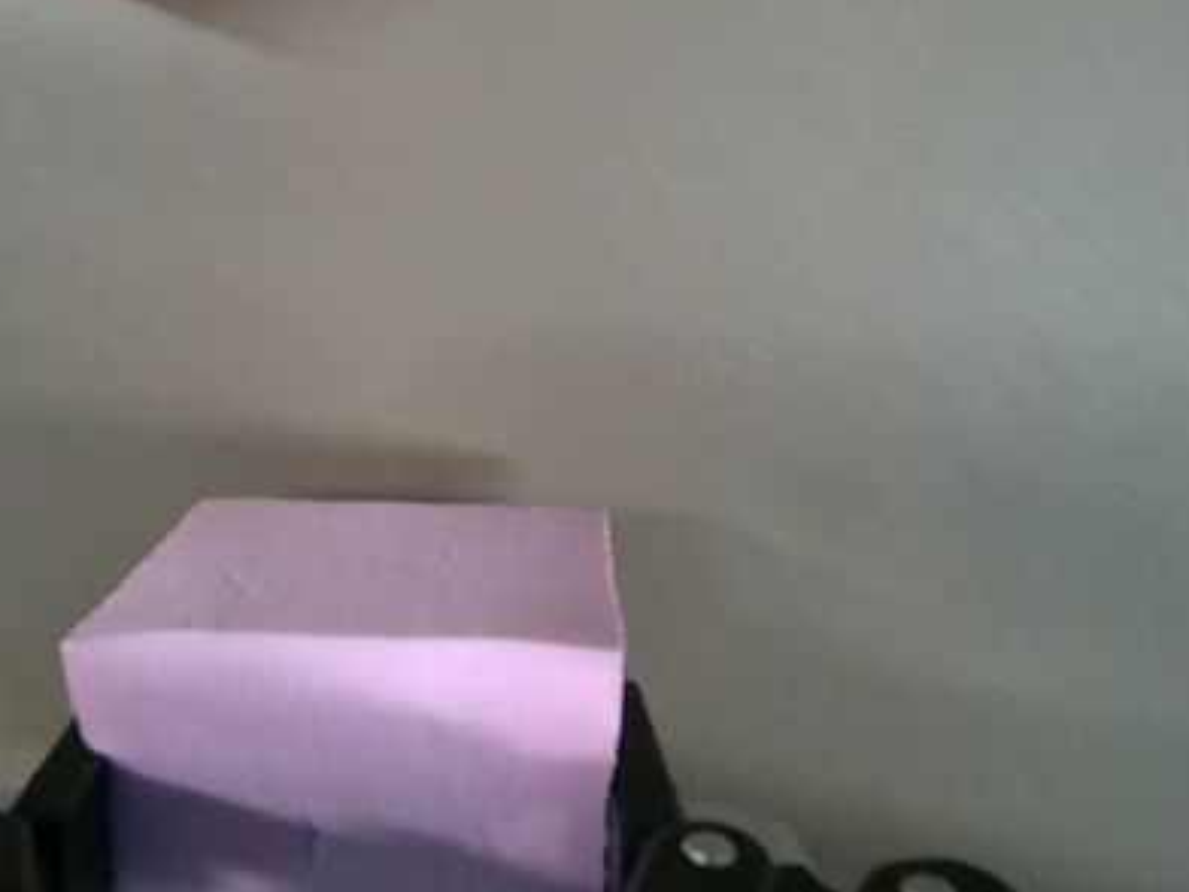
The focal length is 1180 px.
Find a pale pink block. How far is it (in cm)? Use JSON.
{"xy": [350, 705], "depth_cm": 12.3}
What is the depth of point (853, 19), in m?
0.20
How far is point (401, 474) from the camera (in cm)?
21.2
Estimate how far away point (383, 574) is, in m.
0.14
